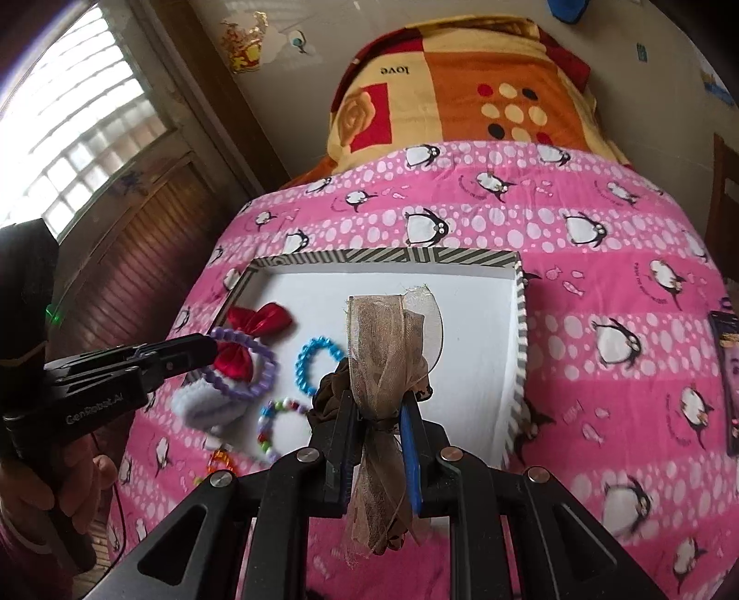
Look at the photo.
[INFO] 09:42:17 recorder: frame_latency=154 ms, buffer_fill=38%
Q: Give me the range from the camera to point (402, 213). Measure in cm. Round it. Just the number.
A: 33
Q: Looking at this photo, is the red bow located at (260, 318) or point (206, 162) farther from where the picture was taken?
A: point (206, 162)
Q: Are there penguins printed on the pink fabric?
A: Yes
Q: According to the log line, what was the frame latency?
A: 154 ms
Q: In this picture, how far from the camera is point (505, 381), in cm? Round it. Just the number.
A: 20
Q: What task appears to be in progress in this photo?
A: Hair accessories and beaded bracelets appear to be being picked up from, or placed into, a shallow white box using grippers.
Q: Which is closer to the camera if you compare point (507, 170) and point (386, 537)?
A: point (386, 537)
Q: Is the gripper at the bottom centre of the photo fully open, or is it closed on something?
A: Closed on something
